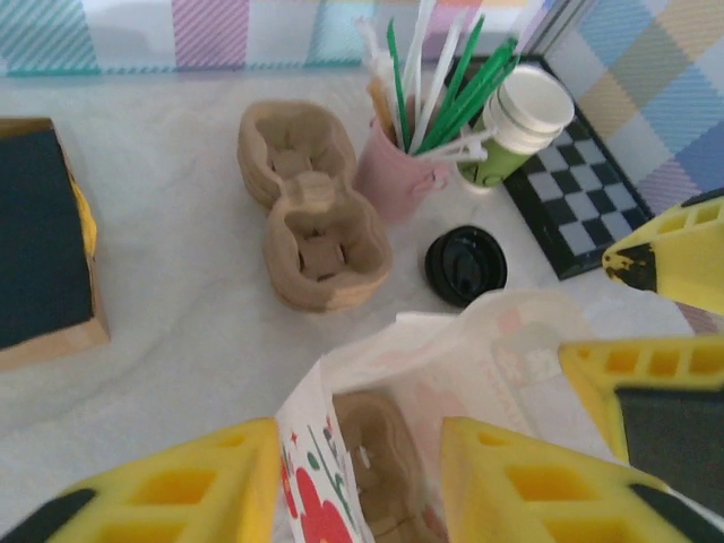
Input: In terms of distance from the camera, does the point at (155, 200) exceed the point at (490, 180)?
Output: No.
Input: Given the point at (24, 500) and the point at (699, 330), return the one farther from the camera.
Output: The point at (699, 330).
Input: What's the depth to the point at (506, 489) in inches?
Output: Roughly 2.5 inches.
